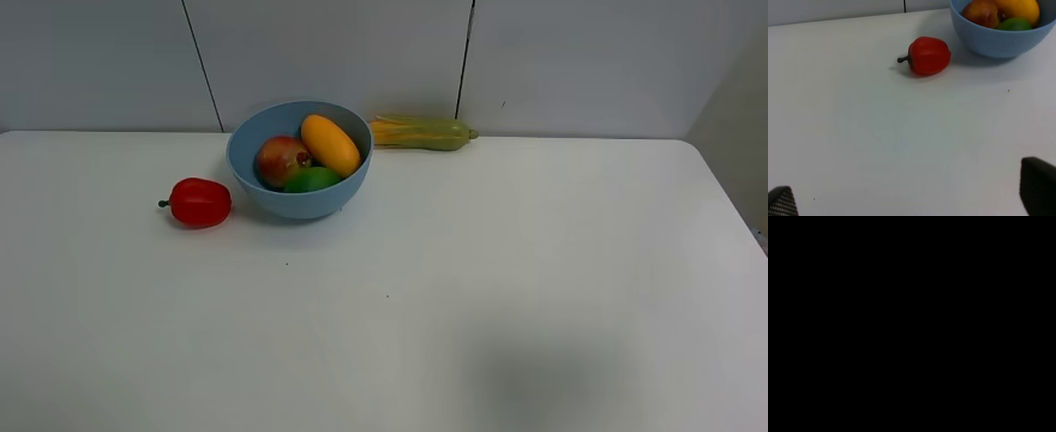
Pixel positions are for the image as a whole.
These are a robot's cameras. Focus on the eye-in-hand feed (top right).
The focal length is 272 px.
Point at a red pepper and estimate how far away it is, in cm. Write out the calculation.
Position in the image: (928, 55)
Endpoints: (913, 72), (942, 40)
Span in the image = √((942 − 913)² + (72 − 40)²) = 43 px
True span ≈ 7.8 cm
Distance = focal length × true span ÷ span in the image = 272 × 7.8 ÷ 43 = 49.3 cm
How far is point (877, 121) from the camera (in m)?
0.443
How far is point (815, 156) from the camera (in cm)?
40.0
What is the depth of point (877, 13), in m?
0.649
